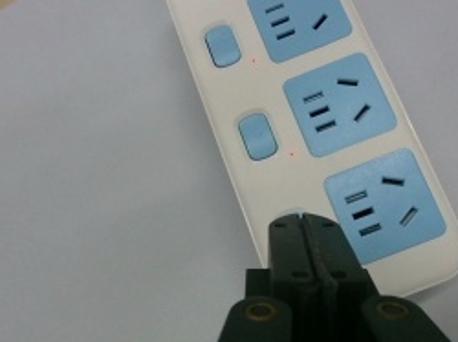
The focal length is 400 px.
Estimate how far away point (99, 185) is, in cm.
18.8
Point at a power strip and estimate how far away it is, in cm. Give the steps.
Position in the image: (321, 150)
Edges: (227, 169), (401, 105)
Apparent size = √((401 - 227)² + (169 - 105)²) = 185 px
Physical size ≈ 6.9 cm
Depth = focal length · physical size / apparent size = 400 · 6.9 / 185 = 14.9 cm
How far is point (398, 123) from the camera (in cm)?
14.7
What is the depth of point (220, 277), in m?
0.17
